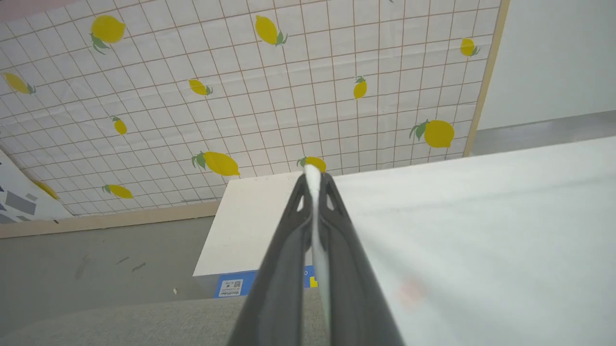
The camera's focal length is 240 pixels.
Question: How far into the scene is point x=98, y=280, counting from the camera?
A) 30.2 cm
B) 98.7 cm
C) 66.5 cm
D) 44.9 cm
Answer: C

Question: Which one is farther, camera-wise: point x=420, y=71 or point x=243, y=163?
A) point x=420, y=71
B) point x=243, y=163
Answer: B

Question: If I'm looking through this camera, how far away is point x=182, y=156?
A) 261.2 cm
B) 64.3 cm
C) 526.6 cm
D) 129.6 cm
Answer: B

